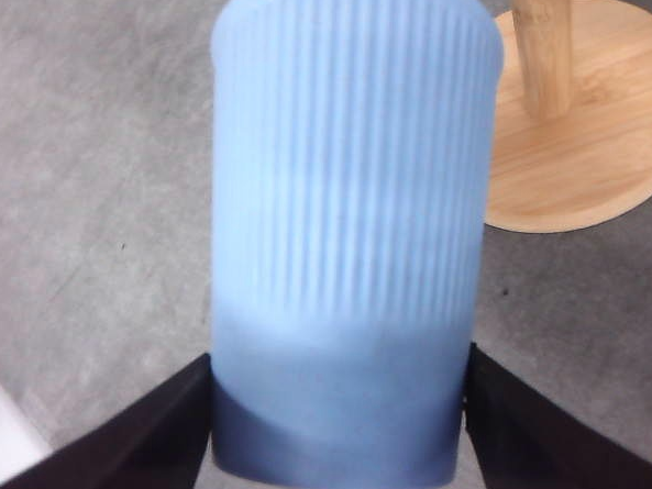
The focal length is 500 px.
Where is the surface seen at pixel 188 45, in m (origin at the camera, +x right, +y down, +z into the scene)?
(-0.125, -0.181, 0.460)

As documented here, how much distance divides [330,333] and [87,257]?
0.388 metres

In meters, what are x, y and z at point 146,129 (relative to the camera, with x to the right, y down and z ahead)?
(-0.159, -0.103, 0.448)

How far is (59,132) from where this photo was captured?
0.504m

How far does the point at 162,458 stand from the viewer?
0.091 m

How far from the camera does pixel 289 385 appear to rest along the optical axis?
0.325 feet

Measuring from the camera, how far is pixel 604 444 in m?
0.079

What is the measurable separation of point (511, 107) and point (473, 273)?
0.212 metres

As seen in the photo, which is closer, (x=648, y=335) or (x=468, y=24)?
(x=468, y=24)

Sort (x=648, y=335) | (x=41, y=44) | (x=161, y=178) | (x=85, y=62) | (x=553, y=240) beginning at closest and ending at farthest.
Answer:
(x=648, y=335)
(x=553, y=240)
(x=161, y=178)
(x=85, y=62)
(x=41, y=44)

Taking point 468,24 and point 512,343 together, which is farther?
point 512,343

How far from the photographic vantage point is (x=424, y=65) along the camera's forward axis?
94 millimetres

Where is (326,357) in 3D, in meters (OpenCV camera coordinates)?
(0.000, 0.022, 0.097)

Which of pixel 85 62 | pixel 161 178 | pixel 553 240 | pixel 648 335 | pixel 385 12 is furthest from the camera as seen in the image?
pixel 85 62

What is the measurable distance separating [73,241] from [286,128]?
16.10 inches

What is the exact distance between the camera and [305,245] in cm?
9.6

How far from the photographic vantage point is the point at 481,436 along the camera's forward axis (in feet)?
0.349

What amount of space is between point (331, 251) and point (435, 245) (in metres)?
0.022

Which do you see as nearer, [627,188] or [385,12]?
[385,12]

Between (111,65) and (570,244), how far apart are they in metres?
0.453

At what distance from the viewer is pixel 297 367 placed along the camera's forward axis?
3.87 inches

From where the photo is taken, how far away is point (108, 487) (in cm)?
7.4

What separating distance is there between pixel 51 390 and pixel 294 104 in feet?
1.295
